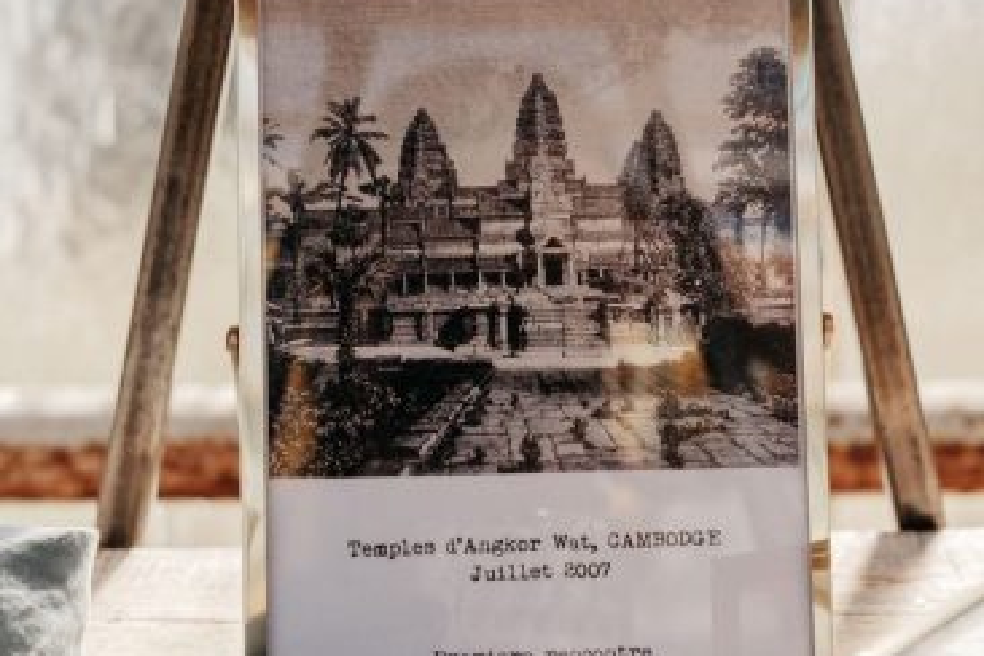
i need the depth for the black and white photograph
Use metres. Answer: 0.469 m
